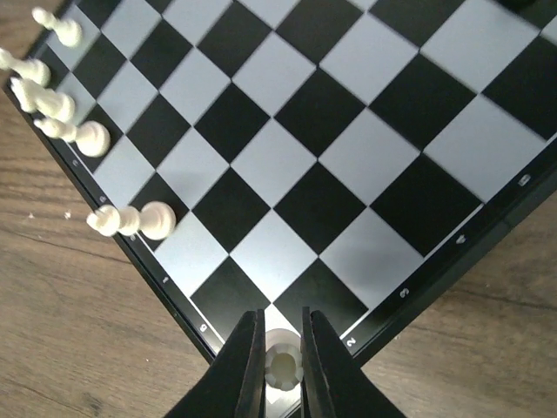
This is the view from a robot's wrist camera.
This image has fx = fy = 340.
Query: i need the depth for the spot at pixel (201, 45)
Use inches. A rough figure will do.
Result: 7 in.
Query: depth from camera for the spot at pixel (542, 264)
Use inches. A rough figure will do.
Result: 6 in.
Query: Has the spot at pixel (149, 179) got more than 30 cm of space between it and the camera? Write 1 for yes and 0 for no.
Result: 0
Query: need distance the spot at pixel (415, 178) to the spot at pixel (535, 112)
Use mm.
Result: 51 mm.
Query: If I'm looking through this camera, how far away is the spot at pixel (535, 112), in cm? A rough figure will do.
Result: 13 cm.
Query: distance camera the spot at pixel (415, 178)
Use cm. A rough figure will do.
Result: 14 cm.
